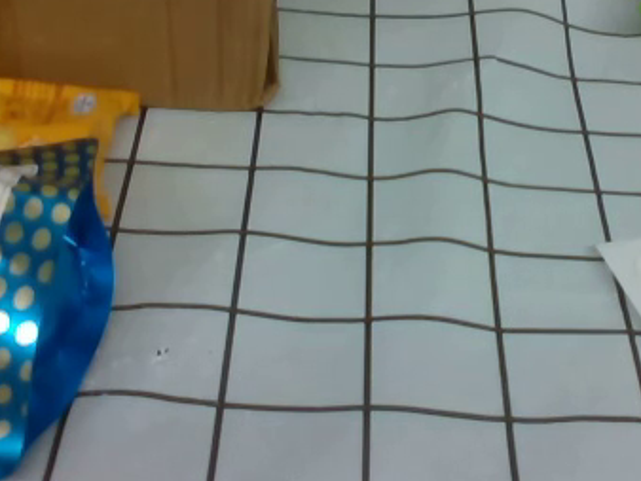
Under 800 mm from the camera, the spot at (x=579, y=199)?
Yep.
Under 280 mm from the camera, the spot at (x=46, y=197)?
Nope.
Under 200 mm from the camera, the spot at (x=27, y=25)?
Nope.
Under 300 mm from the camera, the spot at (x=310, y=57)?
Nope.
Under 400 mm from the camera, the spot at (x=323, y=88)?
Nope.
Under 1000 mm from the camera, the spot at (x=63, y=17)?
Yep.
